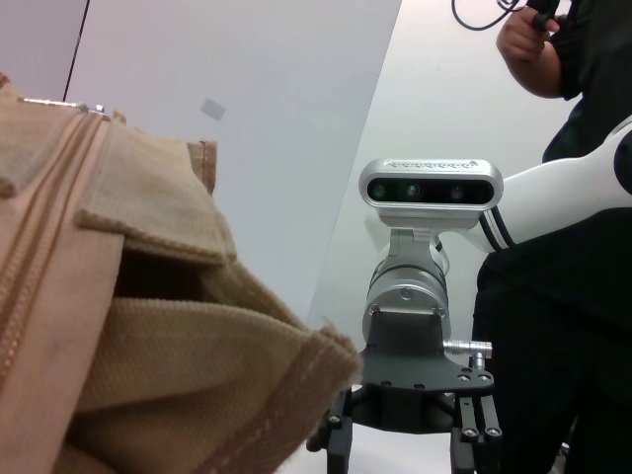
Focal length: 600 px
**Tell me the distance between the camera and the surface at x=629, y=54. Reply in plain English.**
From the lens, the surface at x=629, y=54 is about 866 millimeters away.

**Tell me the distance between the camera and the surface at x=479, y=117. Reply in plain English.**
The z-distance from the camera to the surface at x=479, y=117 is 1843 millimeters.

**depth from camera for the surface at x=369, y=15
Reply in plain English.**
The camera is separated from the surface at x=369, y=15 by 810 millimeters.

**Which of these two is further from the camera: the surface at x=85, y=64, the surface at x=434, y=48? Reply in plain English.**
Between the surface at x=85, y=64 and the surface at x=434, y=48, the greater distance from the camera belongs to the surface at x=434, y=48.

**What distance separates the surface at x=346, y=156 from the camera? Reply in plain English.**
The surface at x=346, y=156 appears at a camera distance of 849 millimeters.

